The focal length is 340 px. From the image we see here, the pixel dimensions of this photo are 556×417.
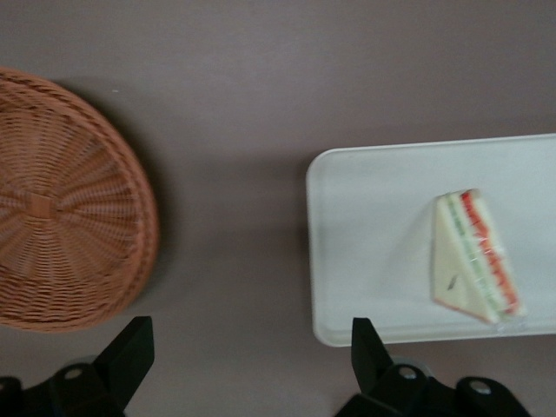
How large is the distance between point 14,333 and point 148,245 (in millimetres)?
280

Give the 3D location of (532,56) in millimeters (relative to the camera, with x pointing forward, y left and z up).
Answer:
(353, -264, 165)

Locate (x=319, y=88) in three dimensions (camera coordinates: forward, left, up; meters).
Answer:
(0.364, -0.042, 0.135)

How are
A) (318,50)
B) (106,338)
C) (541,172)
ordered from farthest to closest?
(106,338) > (541,172) > (318,50)

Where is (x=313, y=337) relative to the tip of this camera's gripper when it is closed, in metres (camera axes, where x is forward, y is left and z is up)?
(0.299, -0.057, -0.119)

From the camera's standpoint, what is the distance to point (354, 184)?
15.52 inches

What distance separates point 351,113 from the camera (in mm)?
372

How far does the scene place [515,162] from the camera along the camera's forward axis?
38.5 centimetres

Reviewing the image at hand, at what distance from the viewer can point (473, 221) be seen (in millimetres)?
374

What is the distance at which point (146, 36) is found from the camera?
0.350 m

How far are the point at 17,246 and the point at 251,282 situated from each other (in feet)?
0.952

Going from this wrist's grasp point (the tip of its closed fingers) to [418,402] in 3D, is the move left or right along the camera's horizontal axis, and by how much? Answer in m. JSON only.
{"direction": "right", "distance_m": 0.050}

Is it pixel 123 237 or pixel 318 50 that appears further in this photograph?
pixel 123 237

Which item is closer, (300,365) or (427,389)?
(427,389)

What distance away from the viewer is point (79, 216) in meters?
0.396

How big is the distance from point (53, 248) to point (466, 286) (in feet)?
1.585

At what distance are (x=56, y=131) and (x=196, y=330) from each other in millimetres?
298

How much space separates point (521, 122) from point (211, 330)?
45.6cm

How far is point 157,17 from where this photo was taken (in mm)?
345

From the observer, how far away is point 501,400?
9.0 centimetres

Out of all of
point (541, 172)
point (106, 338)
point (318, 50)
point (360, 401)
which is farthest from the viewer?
point (106, 338)

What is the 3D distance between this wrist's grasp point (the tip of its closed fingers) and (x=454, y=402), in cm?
9.2

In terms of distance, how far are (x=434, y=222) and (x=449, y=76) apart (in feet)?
0.543

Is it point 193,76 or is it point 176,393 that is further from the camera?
point 176,393

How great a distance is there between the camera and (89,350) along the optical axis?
472 mm

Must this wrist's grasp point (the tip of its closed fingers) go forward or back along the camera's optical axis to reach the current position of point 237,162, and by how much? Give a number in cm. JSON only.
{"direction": "forward", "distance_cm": 22.6}

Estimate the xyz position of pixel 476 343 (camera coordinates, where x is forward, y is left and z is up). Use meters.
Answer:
(0.463, -0.271, -0.180)
